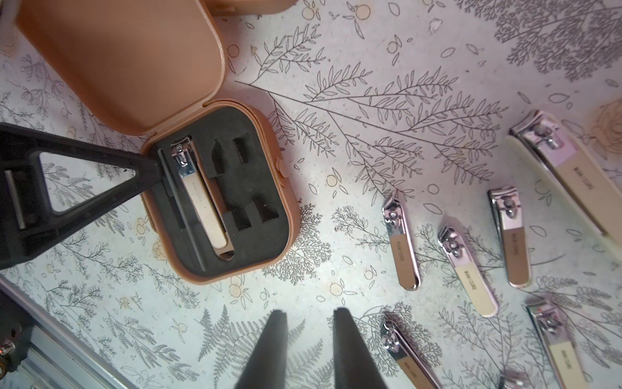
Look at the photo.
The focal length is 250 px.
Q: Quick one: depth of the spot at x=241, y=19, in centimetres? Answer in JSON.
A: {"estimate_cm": 17}
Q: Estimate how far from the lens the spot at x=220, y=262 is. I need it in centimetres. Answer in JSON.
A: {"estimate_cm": 19}
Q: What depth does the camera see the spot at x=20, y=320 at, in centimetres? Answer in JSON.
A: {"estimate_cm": 27}
